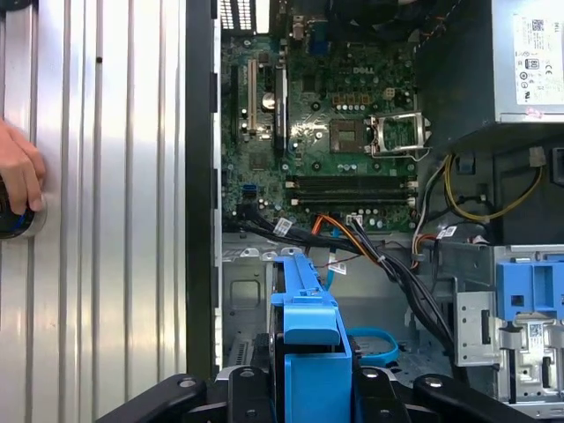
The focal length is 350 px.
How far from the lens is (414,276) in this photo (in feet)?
1.188

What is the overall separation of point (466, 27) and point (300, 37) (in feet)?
0.580

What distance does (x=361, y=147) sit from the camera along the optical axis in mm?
430

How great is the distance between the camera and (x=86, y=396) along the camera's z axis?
42.3cm

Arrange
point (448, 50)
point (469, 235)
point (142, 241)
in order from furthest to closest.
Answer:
1. point (142, 241)
2. point (469, 235)
3. point (448, 50)

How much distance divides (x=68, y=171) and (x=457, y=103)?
0.458 meters

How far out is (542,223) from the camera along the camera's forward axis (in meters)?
0.354

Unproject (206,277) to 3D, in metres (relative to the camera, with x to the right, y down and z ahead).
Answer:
(-0.056, 0.046, 0.264)

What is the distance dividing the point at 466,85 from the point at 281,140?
0.618ft

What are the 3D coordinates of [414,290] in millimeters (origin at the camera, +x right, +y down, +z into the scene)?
(131, 72, 341)

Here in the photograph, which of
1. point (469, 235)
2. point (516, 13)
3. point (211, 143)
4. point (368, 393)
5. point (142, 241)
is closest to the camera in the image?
point (368, 393)

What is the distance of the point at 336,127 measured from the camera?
0.431 metres

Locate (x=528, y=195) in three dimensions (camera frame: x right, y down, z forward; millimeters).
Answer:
(271, -24, 378)

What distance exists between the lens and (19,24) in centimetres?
43.9

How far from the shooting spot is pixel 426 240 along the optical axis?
0.405 m

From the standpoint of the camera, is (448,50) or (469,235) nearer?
(448,50)

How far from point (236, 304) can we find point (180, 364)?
0.101 metres

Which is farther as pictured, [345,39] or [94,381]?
[94,381]

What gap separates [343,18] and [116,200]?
0.334 meters

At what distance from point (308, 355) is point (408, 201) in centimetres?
33.8

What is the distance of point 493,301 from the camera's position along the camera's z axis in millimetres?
286

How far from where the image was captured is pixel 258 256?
0.928ft

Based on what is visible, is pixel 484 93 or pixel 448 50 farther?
pixel 448 50
